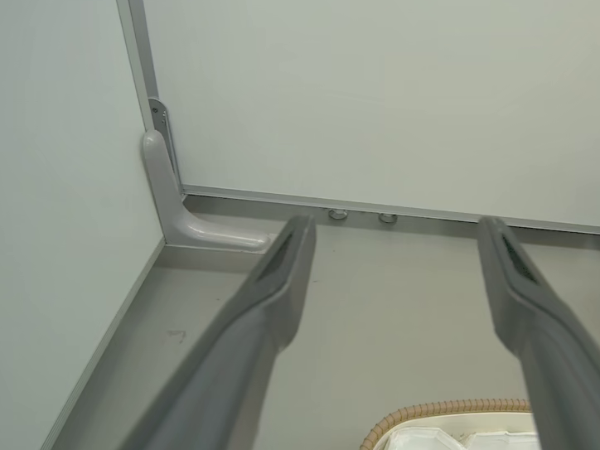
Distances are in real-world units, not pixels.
How far would I have to move to get from pixel (363, 381) to pixel (370, 353) in a straight line? 4.6 cm
Where along the depth axis is pixel (363, 381), counting from the camera? 57.3 cm
What's the range from the camera to pixel (72, 135)? 42.4 cm
Tell me how far into the scene pixel (583, 48) sits, measured from the camera. 50.8 cm
Let me know how far beyond pixel (370, 353) pixel (339, 174) sits along the viewing direction. 10.3 cm
How far from the camera would you say pixel (404, 379) is? 57.2 cm
Checking: how far is pixel (62, 46) from my camera right now? 38.9 cm
